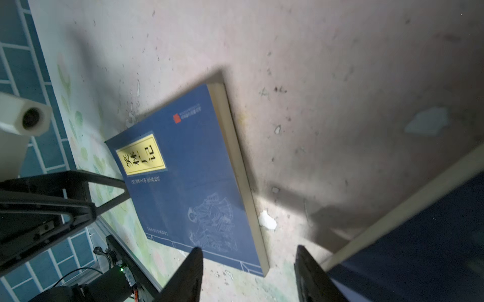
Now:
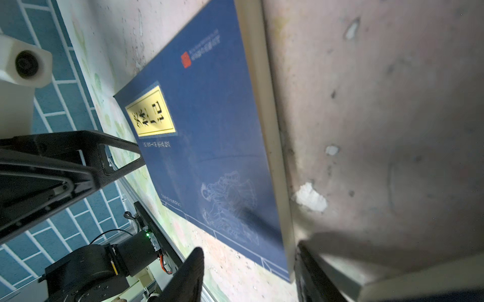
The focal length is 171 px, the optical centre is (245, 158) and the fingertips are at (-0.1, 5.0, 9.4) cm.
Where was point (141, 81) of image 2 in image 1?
[136, 130]
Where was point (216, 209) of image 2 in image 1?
[201, 228]
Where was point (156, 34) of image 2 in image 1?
[152, 99]
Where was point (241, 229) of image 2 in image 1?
[223, 240]
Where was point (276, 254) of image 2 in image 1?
[251, 253]
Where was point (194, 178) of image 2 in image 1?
[181, 205]
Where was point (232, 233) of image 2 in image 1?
[215, 247]
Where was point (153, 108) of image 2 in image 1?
[146, 151]
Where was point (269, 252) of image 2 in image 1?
[246, 253]
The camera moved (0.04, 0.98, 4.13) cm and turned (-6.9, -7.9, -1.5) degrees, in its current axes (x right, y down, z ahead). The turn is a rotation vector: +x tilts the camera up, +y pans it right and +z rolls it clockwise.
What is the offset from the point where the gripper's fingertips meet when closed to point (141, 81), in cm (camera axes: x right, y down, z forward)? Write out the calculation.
In image 1: (136, 130)
Lens distortion: small, but non-square pixels can throw off triangulation
Estimated depth ≈ 12.8 cm
Right of the camera ≈ -7.9 cm
Down from the camera ≈ -5.4 cm
From the fingertips = (right, down, depth) - fingertips = (-7.9, -5.4, 12.8) - (-0.1, 5.0, 9.4) = (-7.8, -10.4, 3.4) cm
Is that point where the fingertips would close? no
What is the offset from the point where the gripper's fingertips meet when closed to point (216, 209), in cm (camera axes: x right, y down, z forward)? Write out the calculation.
In image 1: (201, 228)
Lens distortion: small
Corrected for the turn = (201, 228) rotated by (6.9, 7.9, 1.5) degrees = (225, 203)
Shift in x = 225 - 216 = 9 px, too small to triangulate
Estimated depth ≈ 11.7 cm
Right of the camera ≈ -2.0 cm
Down from the camera ≈ 3.3 cm
From the fingertips = (right, down, depth) - fingertips = (-2.0, 3.3, 11.7) - (-0.1, 5.0, 9.4) = (-1.9, -1.7, 2.3) cm
Is that point where the fingertips would close? no
